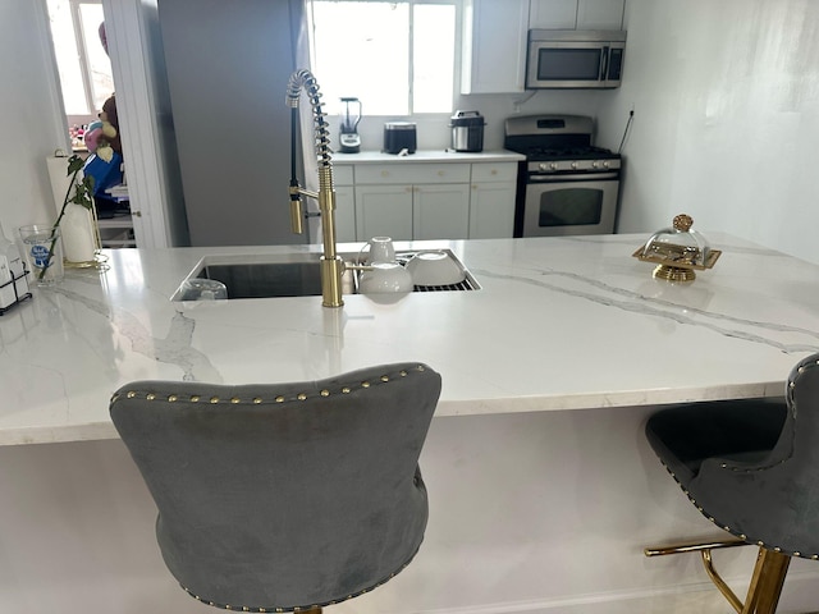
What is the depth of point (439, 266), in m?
1.63
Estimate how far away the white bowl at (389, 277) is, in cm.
151.3
